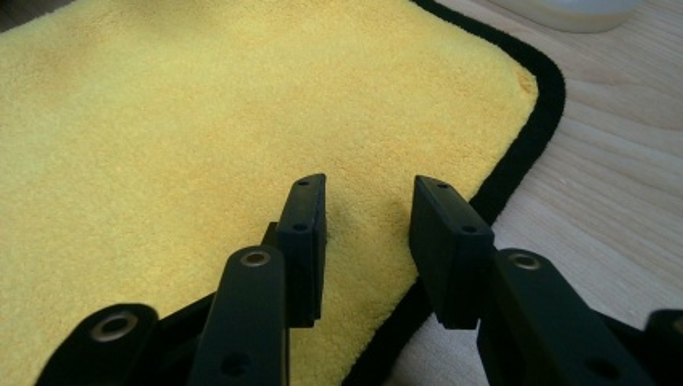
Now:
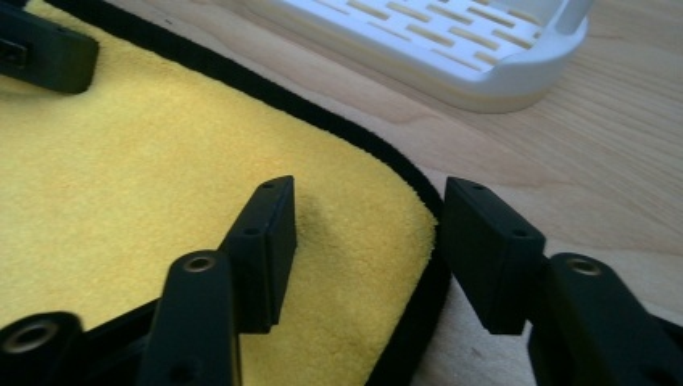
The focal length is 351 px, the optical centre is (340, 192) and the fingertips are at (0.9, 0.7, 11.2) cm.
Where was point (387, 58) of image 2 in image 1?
out of view
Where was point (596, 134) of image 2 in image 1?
[667, 53]
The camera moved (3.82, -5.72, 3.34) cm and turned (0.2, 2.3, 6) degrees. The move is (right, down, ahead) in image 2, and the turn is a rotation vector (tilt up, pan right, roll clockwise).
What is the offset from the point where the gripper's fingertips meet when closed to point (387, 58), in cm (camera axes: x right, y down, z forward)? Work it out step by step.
Same point in image 1: out of view, so can't triangulate
Depth ≈ 14.7 cm
Right of the camera = (x - centre x) · depth / focal length = (387 - 340) · 14.7 / 351 = 2.0 cm
Down from the camera = (y - centre y) · depth / focal length = (58 - 192) · 14.7 / 351 = -5.6 cm
Offset = (right, down, depth) - fingertips = (2.0, -5.6, 14.7) - (0.9, 0.7, 11.2) = (1.1, -6.3, 3.5) cm
Would closing now pinch that exact spot? no
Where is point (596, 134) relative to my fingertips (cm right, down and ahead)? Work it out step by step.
Same point in image 1: (667, 53)
Lens distortion: small
With the camera's turn undone = (667, 53) rotated by (-0.2, -2.3, -6) degrees = (626, 28)
Disparity in y = 28 - 134 = -106 px
Pixels from centre = 28 - 192 = -164 px
Depth = (focal length · move down - pixels from centre · move ahead) / disparity = (351 · (-5.72) - (-164) · 3.34) / (-106) = (-2007.72 - (-547.76)) / (-106) = -1459.96 / (-106) = 13.8 cm
Right of the camera = (x - centre x) · depth / focal length = (596 - 340) · 13.8 / 351 = 10.1 cm
Down from the camera = (y - centre y) · depth / focal length = (134 - 192) · 13.8 / 351 = -2.3 cm
Offset = (right, down, depth) - fingertips = (10.1, -2.3, 13.8) - (0.9, 0.7, 11.2) = (9.2, -3.0, 2.6) cm
Would closing now pinch that exact spot? no
